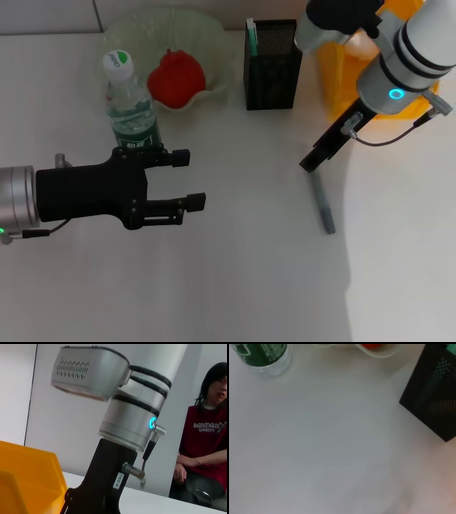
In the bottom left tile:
> Tell me the distance between the camera and the seated person near <212, 440>. Report lengths in metres.
2.29 meters.
> Need depth of point <182, 392> from the camera. Report lengths in metres.
0.83 meters or so.
> Point <222, 393> from the seated person near <212, 440>, distance? Report lengths in metres.
Straight line: 0.33 meters.
> How much more depth does point <184, 450> have than point <120, 501>? Report lengths in metres.
1.67 meters behind.
